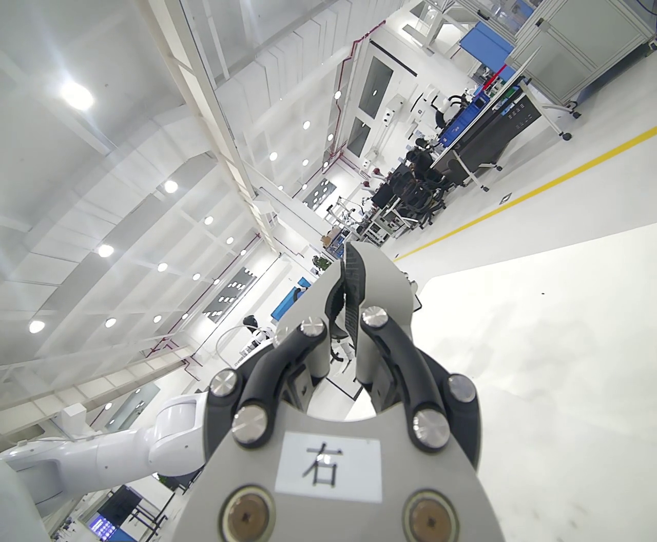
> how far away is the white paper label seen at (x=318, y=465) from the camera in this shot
5.6 centimeters.
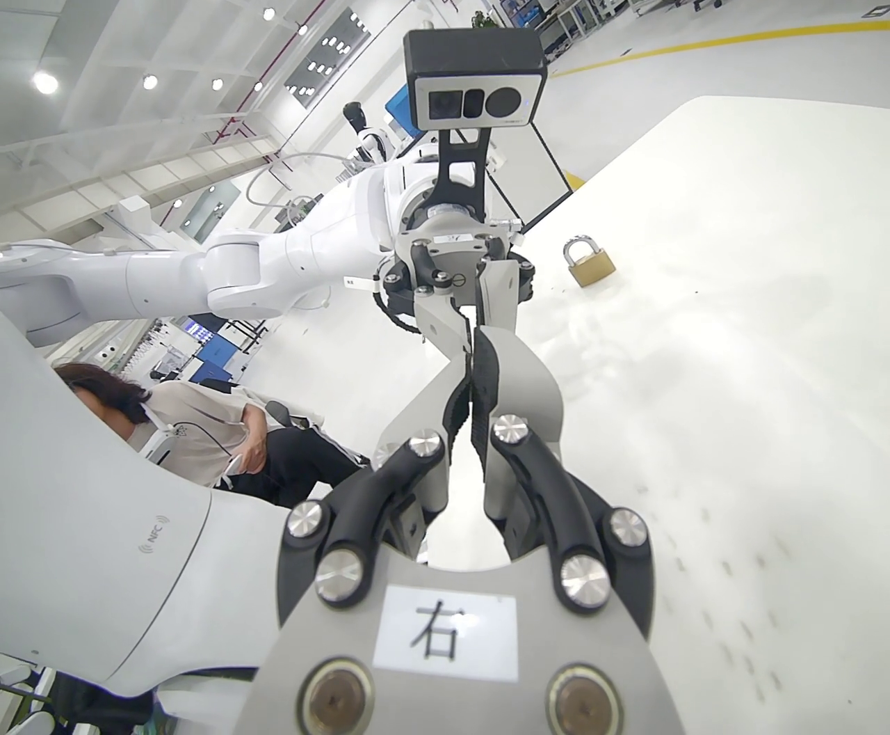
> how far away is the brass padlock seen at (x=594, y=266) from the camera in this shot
38.6 centimeters.
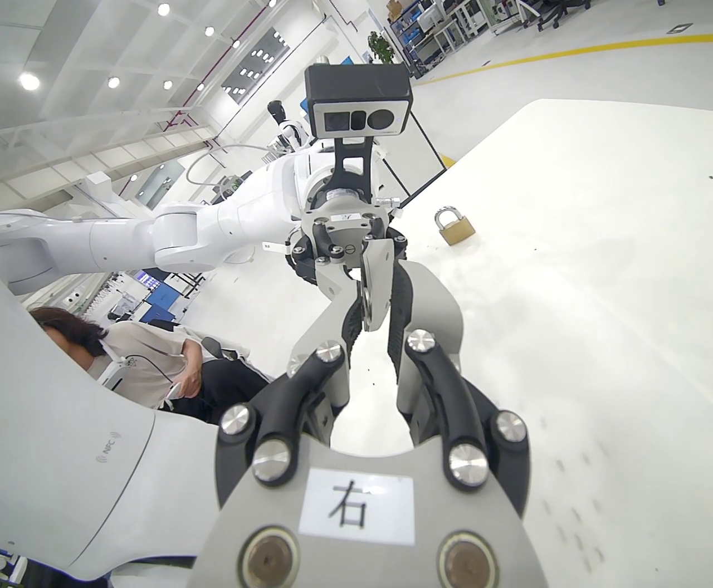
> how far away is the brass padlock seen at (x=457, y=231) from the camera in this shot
40.5 centimeters.
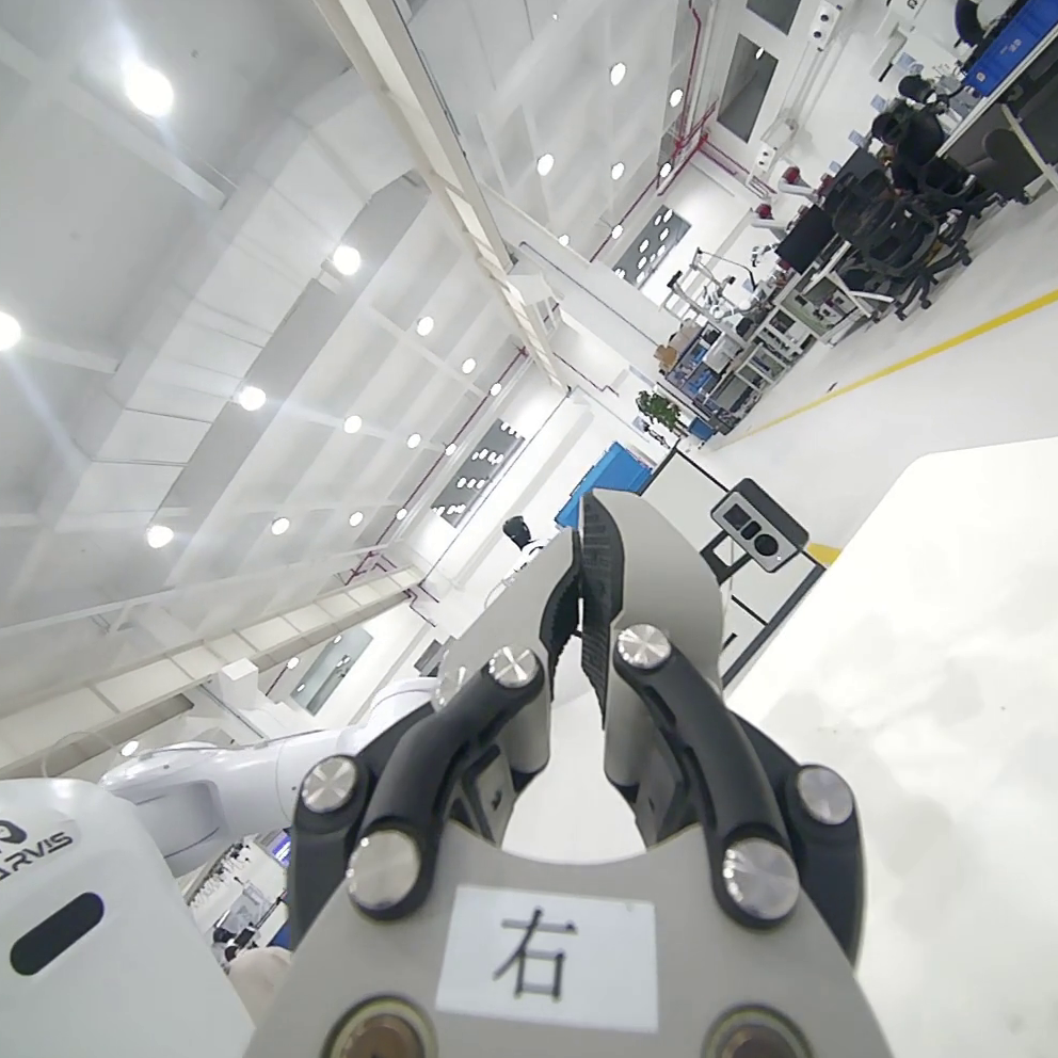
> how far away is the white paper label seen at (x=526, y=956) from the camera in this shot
5.2 centimeters.
